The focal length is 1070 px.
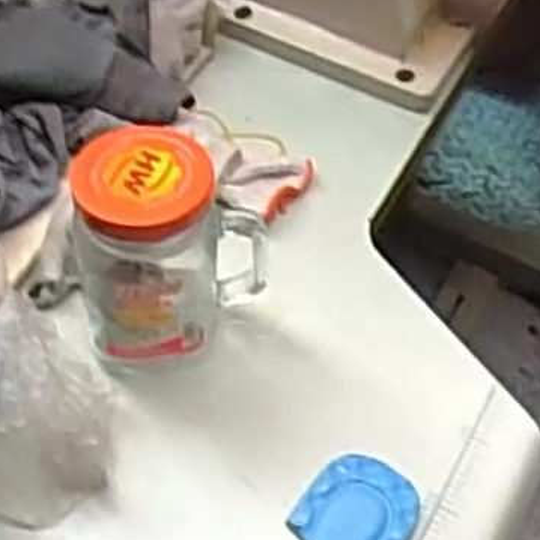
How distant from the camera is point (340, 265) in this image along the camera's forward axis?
0.694 meters

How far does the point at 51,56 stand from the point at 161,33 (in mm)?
93

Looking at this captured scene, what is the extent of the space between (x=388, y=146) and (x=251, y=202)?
0.119 metres

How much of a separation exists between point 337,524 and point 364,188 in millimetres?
257

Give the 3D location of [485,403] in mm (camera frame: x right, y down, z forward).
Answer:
(128, 80, 636)

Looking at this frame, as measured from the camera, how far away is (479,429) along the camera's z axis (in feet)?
2.053

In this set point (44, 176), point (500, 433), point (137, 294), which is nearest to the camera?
point (137, 294)

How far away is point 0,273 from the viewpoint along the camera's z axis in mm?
636

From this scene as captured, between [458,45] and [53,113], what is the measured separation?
1.006ft

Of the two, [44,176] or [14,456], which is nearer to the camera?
[14,456]

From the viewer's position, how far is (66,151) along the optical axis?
72.3 cm

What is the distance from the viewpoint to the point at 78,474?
1.928 feet

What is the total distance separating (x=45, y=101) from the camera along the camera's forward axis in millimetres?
715

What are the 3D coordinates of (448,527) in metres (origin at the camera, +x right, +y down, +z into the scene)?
(0.099, 0.142, 0.584)

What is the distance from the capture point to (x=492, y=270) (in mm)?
1729

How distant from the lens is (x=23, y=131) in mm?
710

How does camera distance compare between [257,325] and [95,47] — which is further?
[95,47]

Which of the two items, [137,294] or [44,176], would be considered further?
[44,176]

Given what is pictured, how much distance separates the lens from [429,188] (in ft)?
6.009

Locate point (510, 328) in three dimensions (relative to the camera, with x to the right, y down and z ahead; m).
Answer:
(0.375, 0.093, 1.680)

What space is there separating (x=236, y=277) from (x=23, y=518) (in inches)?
7.48

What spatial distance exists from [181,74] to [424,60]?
17.9cm

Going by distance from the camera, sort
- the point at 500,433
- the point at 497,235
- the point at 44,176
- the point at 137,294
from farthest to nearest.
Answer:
1. the point at 497,235
2. the point at 44,176
3. the point at 500,433
4. the point at 137,294
